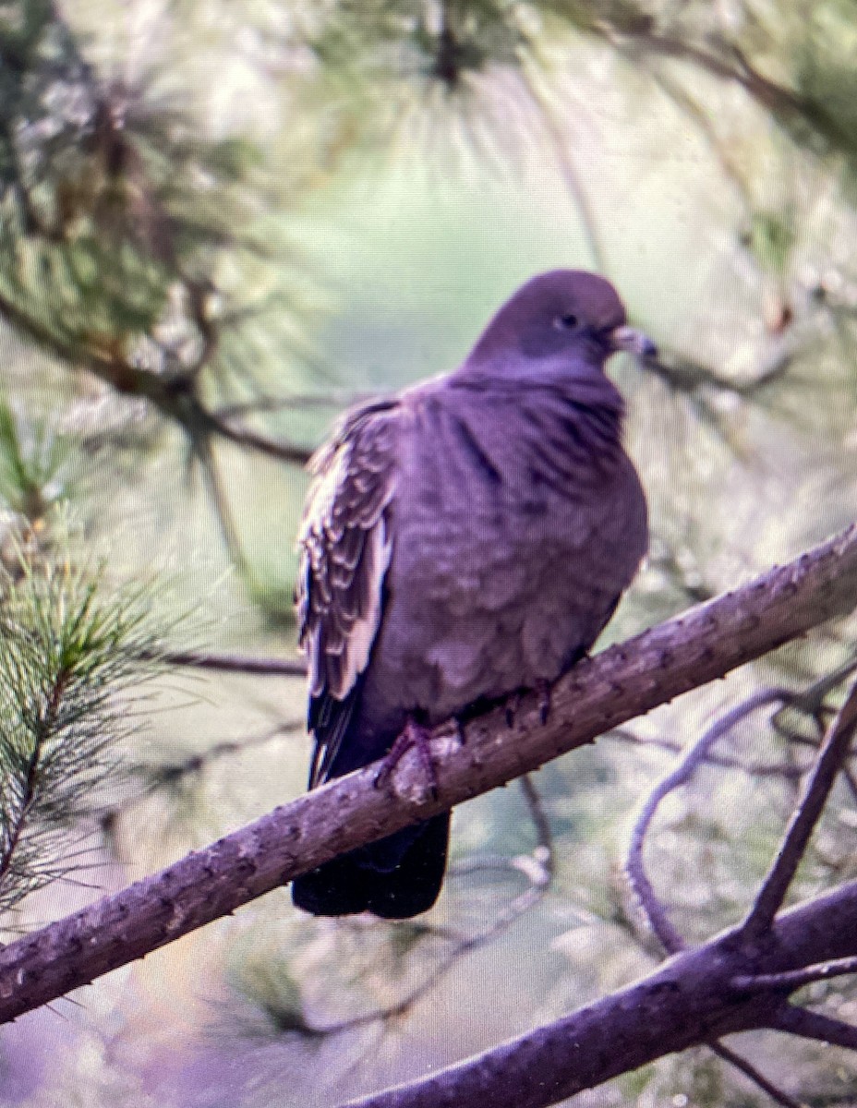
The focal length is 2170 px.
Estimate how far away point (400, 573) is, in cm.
93.5
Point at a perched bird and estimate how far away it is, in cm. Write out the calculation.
Pixel: (462, 553)
Endpoints: (315, 912), (581, 273)
Apparent size = √((581 - 315)² + (912 - 273)²) = 692 px
Actual size ≈ 30.0 cm
Distance = focal length · actual size / apparent size = 2170 · 30.0 / 692 = 94.1 cm
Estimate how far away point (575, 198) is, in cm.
98.5
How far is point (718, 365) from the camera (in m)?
0.970
